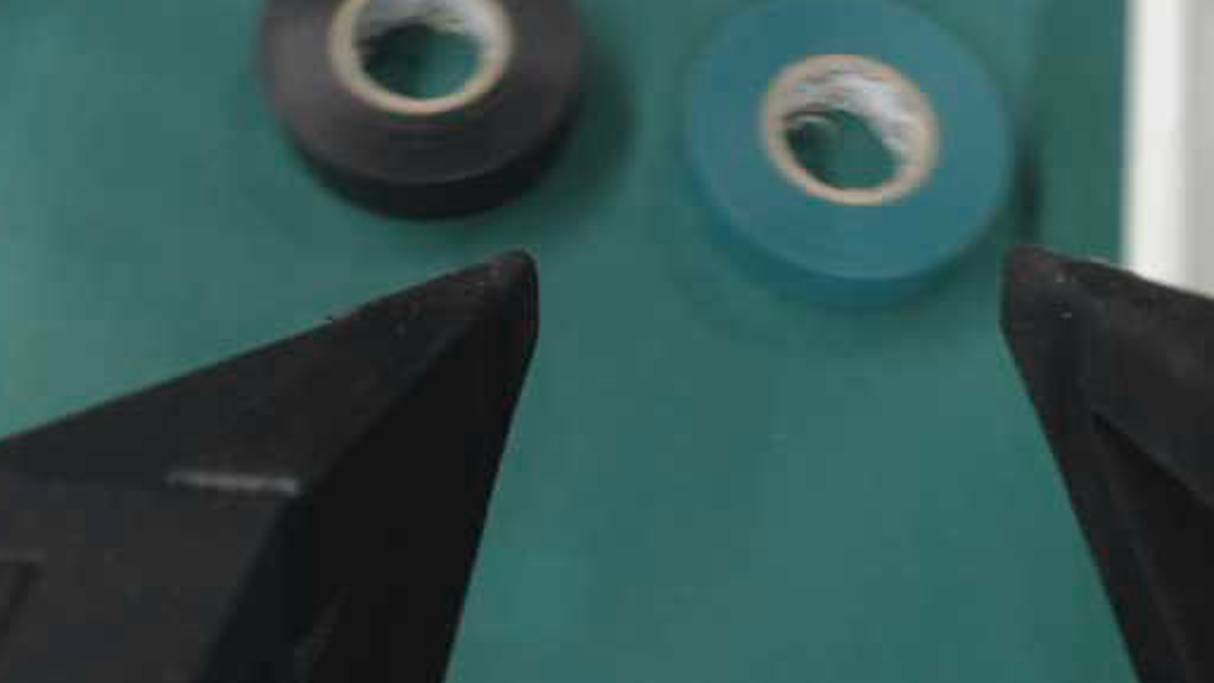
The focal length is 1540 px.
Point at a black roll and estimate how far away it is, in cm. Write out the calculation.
Pixel: (458, 152)
Opposite edges: (262, 64), (582, 64)
Span in pixels = 582 - 262 = 320 px
True span ≈ 6.8 cm
Distance = focal length * true span / span in pixels = 1540 * 6.8 / 320 = 32.7 cm
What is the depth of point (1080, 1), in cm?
37.8
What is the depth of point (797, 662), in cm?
30.1
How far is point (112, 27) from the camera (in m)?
0.348
